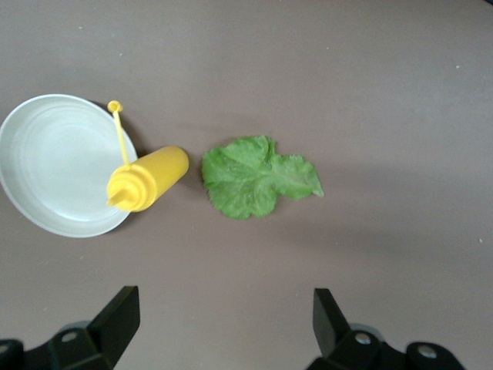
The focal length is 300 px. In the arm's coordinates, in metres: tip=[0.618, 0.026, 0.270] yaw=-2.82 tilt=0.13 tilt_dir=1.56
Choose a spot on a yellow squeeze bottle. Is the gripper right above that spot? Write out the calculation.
Yellow squeeze bottle: pixel (137, 183)
Where the gripper would land: (246, 186)
Gap right in the picture ≈ -0.095 m
Gap up in the picture ≈ 0.036 m
Picture right, in the arm's axes = (cos(yaw), sin(yaw)) = (cos(-2.82), sin(-2.82)) = (-0.949, -0.316)
Picture up, in the arm's axes = (-sin(yaw), cos(yaw)) = (0.316, -0.949)
Move = gap right × picture right + gap up × picture up = -0.095 × (-0.949, -0.316) + 0.036 × (0.316, -0.949) = (0.102, -0.004) m
Goal = tip + move = (0.618, 0.026) + (0.102, -0.004) = (0.720, 0.022) m
Length of the move = √(0.102² + (-0.004)²) = 0.102 m
Lined up (within 0.02 m)? 0.102 ≥ 0.02, so no
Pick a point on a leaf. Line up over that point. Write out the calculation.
Leaf: pixel (245, 176)
Where the gripper would land: (246, 186)
Gap right in the picture ≈ -0.001 m
Gap up in the picture ≈ 0.013 m
Picture right, in the arm's axes = (cos(yaw), sin(yaw)) = (cos(-2.82), sin(-2.82)) = (-0.949, -0.316)
Picture up, in the arm's axes = (-sin(yaw), cos(yaw)) = (0.316, -0.949)
Move = gap right × picture right + gap up × picture up = -0.001 × (-0.949, -0.316) + 0.013 × (0.316, -0.949) = (0.005, -0.012) m
Goal = tip + move = (0.618, 0.026) + (0.005, -0.012) = (0.623, 0.014) m
Length of the move = √(0.005² + (-0.012)²) = 0.013 m
Lined up already (within 0.02 m)? 0.013 < 0.02, so yes
